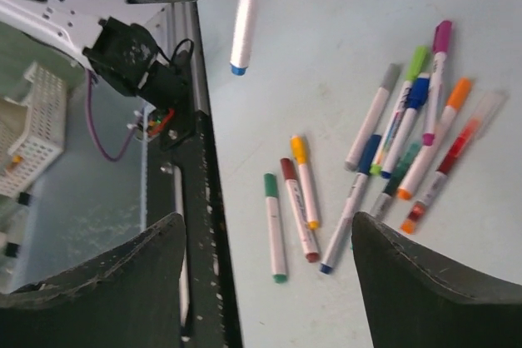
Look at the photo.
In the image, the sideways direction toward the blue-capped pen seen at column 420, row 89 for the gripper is right.
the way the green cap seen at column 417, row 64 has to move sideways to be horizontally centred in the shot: left.
